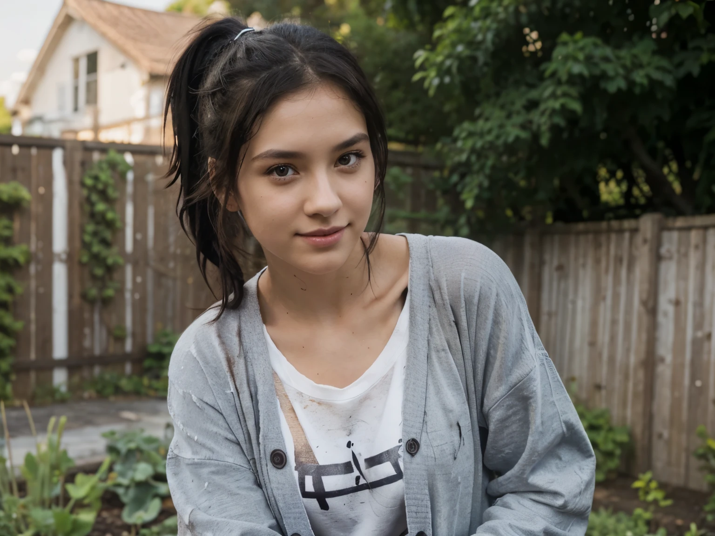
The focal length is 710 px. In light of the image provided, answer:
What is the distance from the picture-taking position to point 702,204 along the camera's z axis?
4.31 metres

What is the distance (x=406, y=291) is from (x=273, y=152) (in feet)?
1.53

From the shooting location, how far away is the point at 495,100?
15.1ft

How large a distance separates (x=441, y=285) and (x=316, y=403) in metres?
0.38

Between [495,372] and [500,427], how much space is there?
12 centimetres

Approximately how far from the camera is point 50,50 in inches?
824

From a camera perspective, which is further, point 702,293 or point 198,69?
point 702,293

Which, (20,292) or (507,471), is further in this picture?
(20,292)

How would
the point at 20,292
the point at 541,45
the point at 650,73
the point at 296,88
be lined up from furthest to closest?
the point at 20,292 → the point at 541,45 → the point at 650,73 → the point at 296,88

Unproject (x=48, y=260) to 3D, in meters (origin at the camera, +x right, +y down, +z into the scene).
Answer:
(-2.69, -0.06, 6.21)

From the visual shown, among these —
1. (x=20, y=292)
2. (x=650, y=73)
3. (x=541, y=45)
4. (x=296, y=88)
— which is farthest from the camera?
(x=20, y=292)

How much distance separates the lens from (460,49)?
441 centimetres

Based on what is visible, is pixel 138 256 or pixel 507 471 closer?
pixel 507 471

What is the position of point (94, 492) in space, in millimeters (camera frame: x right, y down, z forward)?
(-1108, 943, 2996)

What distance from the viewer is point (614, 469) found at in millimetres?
4375

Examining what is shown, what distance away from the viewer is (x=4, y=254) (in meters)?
5.87

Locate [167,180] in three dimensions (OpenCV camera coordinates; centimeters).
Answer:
(-164, -75, 613)

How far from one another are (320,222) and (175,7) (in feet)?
102

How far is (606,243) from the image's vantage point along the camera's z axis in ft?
15.4

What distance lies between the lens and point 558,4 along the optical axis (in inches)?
165

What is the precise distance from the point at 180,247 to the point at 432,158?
260cm

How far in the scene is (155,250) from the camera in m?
6.85

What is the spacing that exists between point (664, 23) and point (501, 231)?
198 centimetres
